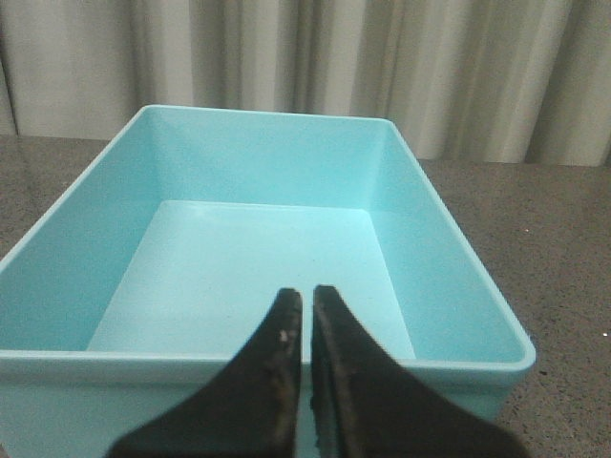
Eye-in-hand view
> Less than 20 centimetres between the lens and point (186, 141)? Answer yes or no.
No
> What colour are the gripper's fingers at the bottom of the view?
The gripper's fingers are black.
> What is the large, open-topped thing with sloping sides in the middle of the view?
An empty plastic bin
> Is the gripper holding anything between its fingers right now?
No, nothing visible
> How much farther from the camera is point (579, 146) than point (335, 340)? Report lengths in cm. Number only.
59.3
> Estimate, in the real 3D scene, the distance from point (178, 64) to the box near (425, 239). Report lengths in cm. Number only.
41.3
> What margin of depth does point (42, 211) have over the box near (425, 239)? Report lengths in cm. Number only.
13.5
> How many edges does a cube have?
Twelve
